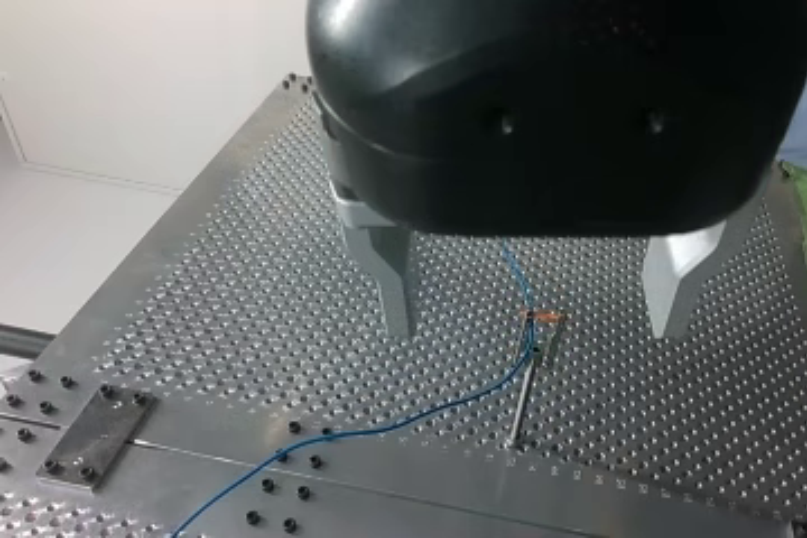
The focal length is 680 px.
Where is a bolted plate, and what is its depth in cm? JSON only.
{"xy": [97, 431], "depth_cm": 58.3}
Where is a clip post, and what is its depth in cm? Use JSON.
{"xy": [521, 411], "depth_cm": 60.2}
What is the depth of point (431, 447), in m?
0.615
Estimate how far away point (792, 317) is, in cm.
80.9
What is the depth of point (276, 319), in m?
0.712
